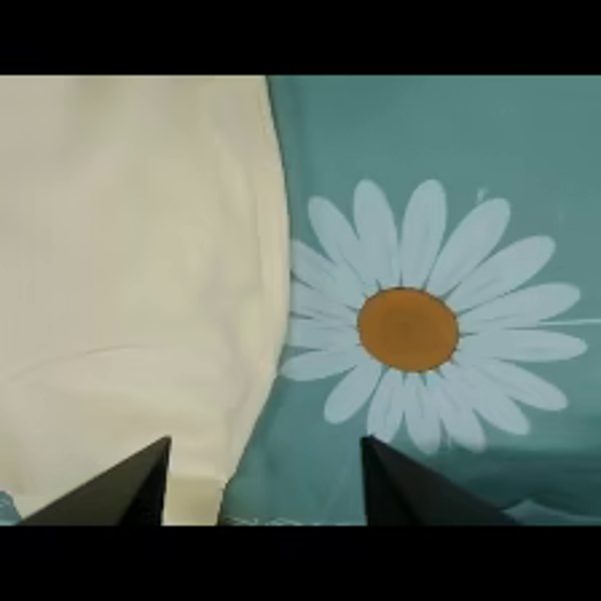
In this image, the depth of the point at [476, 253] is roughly 22.7 cm.
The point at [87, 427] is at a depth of 35.8 cm.
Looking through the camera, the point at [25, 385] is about 35.8 cm away.
